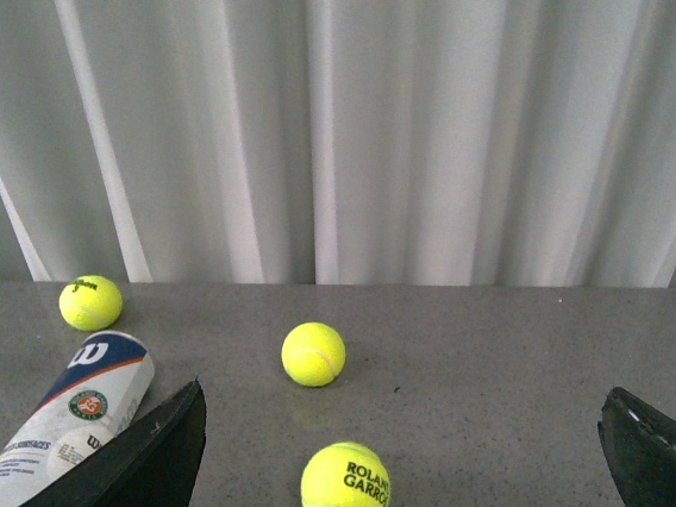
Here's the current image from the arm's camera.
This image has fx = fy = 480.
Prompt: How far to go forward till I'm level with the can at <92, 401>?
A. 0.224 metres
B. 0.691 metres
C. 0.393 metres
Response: A

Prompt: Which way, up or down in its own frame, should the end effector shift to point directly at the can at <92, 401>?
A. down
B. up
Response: A

